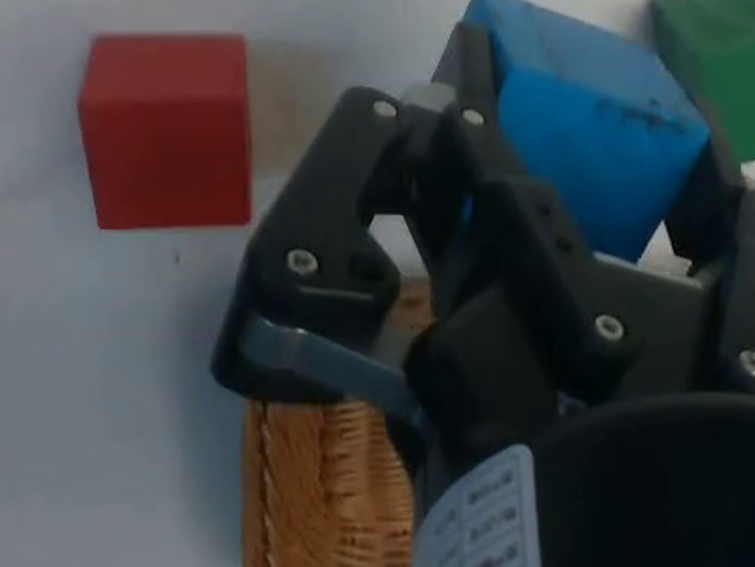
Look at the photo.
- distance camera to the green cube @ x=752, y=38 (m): 0.349
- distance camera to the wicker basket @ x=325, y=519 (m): 0.499
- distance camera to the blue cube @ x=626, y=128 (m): 0.206
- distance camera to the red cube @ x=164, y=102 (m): 0.332
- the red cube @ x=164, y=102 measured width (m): 0.050
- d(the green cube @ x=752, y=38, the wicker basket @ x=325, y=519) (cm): 28.7
